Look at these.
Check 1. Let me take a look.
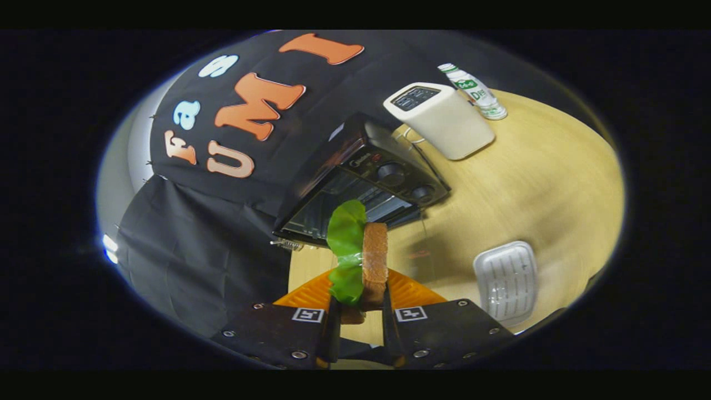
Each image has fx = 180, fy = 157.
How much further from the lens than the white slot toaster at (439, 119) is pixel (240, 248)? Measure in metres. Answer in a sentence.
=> The additional distance from the camera to pixel (240, 248), beyond the white slot toaster at (439, 119), is 0.746 meters.
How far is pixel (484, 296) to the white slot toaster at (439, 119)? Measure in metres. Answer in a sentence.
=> The segment joining pixel (484, 296) and the white slot toaster at (439, 119) has a length of 0.297 meters.
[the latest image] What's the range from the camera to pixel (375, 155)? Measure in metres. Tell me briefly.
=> Pixel (375, 155) is at a depth of 0.209 meters.
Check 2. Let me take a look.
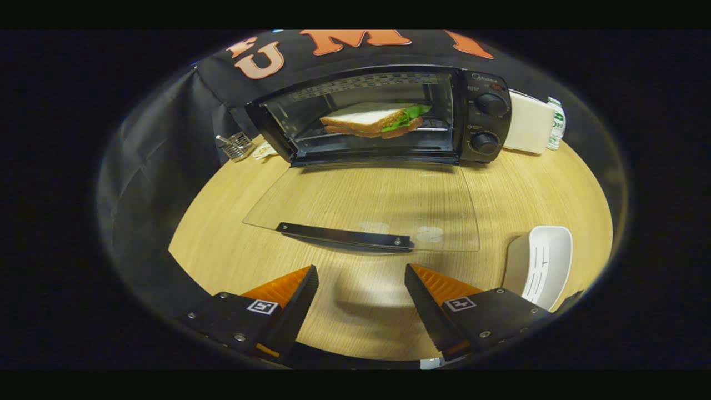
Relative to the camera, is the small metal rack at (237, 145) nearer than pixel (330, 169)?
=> no
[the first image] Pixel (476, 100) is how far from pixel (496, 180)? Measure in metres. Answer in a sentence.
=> Taking depth into account, pixel (496, 180) and pixel (476, 100) are 0.193 meters apart.
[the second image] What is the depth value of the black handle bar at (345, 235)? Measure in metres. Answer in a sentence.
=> The camera is separated from the black handle bar at (345, 235) by 0.213 meters.
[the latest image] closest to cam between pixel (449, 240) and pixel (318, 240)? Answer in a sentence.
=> Pixel (449, 240) and pixel (318, 240) differ in depth, and the closer of them is pixel (449, 240).
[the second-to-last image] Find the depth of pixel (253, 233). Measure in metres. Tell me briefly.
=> The camera sees pixel (253, 233) at a depth of 1.065 meters.
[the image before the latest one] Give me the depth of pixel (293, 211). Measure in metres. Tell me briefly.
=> Pixel (293, 211) lies at roughly 0.333 meters from the camera.
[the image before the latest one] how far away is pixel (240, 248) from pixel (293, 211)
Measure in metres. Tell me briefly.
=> Going straight from pixel (293, 211) to pixel (240, 248) covers 0.961 meters.
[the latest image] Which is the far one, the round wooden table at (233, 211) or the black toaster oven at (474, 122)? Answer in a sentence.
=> Comparing the black toaster oven at (474, 122) and the round wooden table at (233, 211), the more distant object is the round wooden table.
